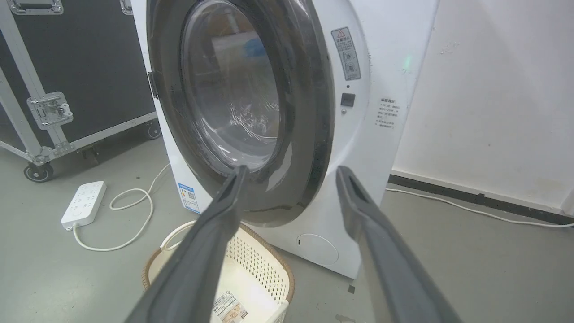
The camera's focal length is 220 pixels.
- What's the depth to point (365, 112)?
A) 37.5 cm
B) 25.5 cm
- A) 37.5 cm
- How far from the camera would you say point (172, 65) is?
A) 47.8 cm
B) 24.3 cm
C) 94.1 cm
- A) 47.8 cm
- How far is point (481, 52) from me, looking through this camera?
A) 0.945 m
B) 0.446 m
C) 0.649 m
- C) 0.649 m
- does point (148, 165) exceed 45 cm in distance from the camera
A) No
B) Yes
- B) Yes
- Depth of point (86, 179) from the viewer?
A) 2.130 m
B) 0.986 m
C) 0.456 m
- B) 0.986 m
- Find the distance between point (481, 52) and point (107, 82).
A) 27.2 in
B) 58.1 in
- B) 58.1 in
